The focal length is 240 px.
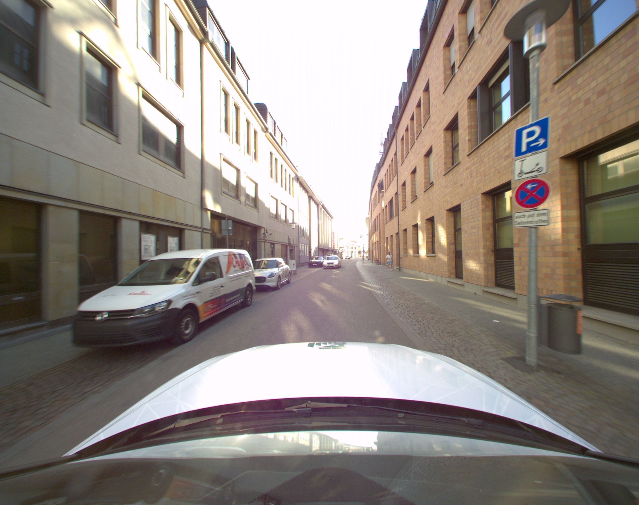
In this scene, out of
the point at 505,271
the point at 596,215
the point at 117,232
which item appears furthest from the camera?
the point at 505,271

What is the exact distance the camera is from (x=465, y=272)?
9.51 m

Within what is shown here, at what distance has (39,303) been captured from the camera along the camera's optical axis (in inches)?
205

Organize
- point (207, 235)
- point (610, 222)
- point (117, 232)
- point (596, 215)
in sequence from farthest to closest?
point (207, 235) > point (117, 232) > point (596, 215) > point (610, 222)

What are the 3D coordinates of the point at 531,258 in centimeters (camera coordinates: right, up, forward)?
(523, -19, 601)

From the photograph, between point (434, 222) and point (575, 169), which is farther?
point (434, 222)

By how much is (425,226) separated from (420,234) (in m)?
0.69

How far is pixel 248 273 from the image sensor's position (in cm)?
755

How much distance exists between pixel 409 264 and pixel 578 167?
13.4 metres

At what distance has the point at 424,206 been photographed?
14.2m

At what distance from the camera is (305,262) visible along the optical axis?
115 ft

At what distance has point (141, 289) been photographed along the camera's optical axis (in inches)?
169

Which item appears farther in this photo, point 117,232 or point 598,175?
point 117,232

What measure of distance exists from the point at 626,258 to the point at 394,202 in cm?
1964

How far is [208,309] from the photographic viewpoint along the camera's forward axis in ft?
17.2

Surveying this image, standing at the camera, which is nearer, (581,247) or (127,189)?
(581,247)

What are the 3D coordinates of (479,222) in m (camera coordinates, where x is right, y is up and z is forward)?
(5.46, 1.00, 8.41)

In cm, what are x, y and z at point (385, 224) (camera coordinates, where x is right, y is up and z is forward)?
(751, 320, 2920)

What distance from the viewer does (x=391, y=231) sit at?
25.7 metres

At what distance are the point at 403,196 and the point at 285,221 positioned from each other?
12.7m

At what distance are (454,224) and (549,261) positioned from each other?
5.91 m

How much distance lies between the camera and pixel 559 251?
5224 millimetres

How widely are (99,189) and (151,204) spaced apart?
5.94ft
